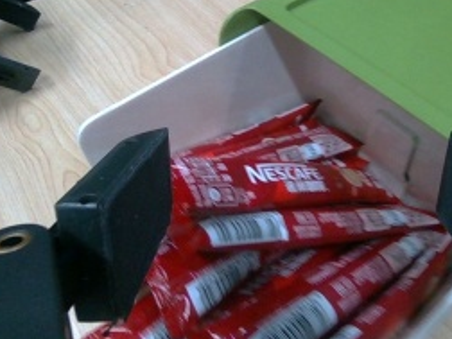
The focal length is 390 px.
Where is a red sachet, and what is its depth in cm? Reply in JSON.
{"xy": [332, 225], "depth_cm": 16.1}
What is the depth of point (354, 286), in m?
0.15
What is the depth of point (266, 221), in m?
0.14
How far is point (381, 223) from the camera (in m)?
0.18
